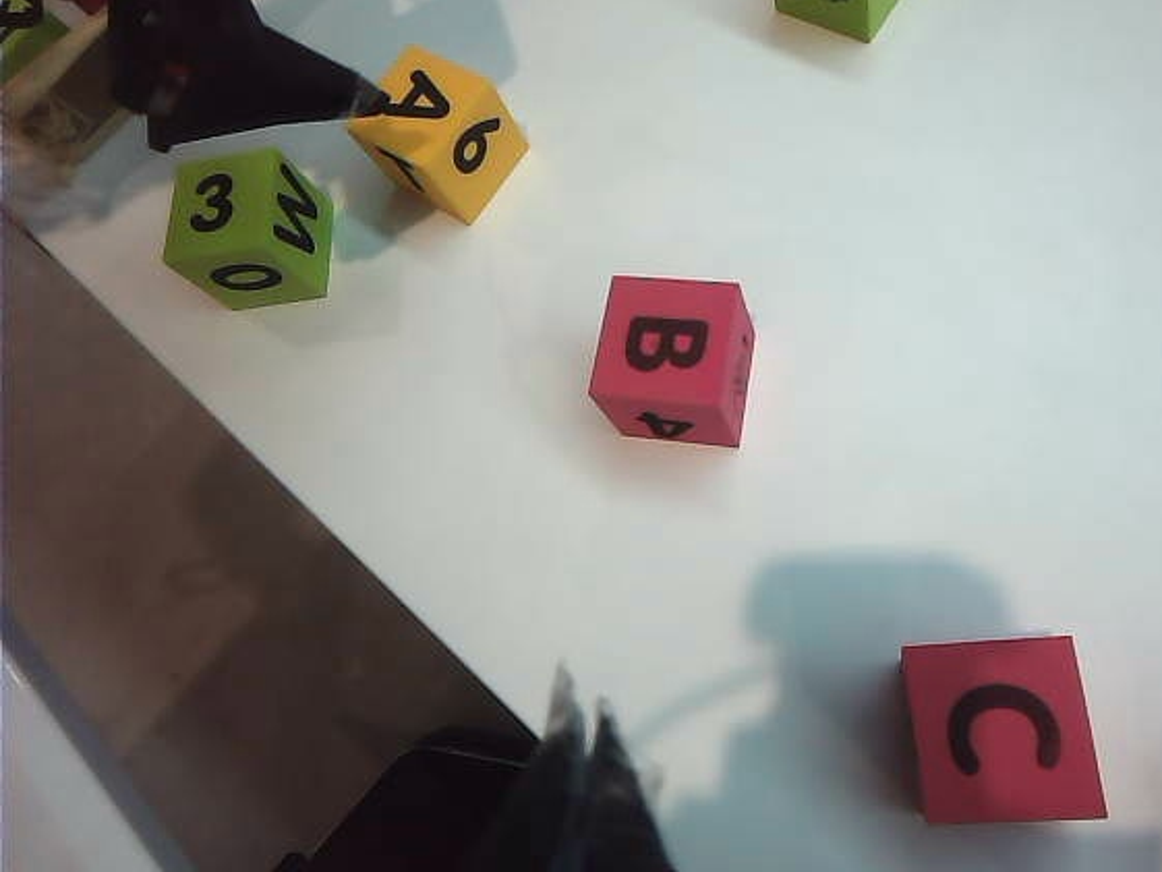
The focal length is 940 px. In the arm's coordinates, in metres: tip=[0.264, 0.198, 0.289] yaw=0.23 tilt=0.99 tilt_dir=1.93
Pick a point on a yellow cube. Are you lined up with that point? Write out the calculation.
Yellow cube: pixel (444, 141)
Where the gripper would land if lowered straight down: (800, 788)
Gap right in the picture: about -0.141 m
Gap up in the picture: about 0.253 m
Picture right, in the arm's axes = (cos(yaw), sin(yaw)) = (cos(0.23), sin(0.23)) = (0.974, 0.228)
Picture up, in the arm's axes = (-sin(yaw), cos(yaw)) = (-0.228, 0.974)
Move = gap right * picture right + gap up * picture up = -0.141 * (0.974, 0.228) + 0.253 * (-0.228, 0.974) = (-0.195, 0.214) m
Goal = tip + move = (0.264, 0.198) + (-0.195, 0.214) = (0.069, 0.412) m
Length of the move = sqrt((-0.195)^2 + 0.214^2) = 0.290 m
Lined up (within 0.02 m)? 0.290 >= 0.02, so no
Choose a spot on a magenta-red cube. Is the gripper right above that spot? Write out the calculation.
Magenta-red cube: pixel (670, 375)
Where the gripper would land if lowered straight down: (800, 788)
Gap right in the picture: about -0.039 m
Gap up in the picture: about 0.136 m
Picture right, in the arm's axes = (cos(yaw), sin(yaw)) = (cos(0.23), sin(0.23)) = (0.974, 0.228)
Picture up, in the arm's axes = (-sin(yaw), cos(yaw)) = (-0.228, 0.974)
Move = gap right * picture right + gap up * picture up = -0.039 * (0.974, 0.228) + 0.136 * (-0.228, 0.974) = (-0.069, 0.124) m
Goal = tip + move = (0.264, 0.198) + (-0.069, 0.124) = (0.195, 0.322) m
Length of the move = sqrt((-0.069)^2 + 0.124^2) = 0.142 m
Lined up (within 0.02 m)? 0.142 >= 0.02, so no
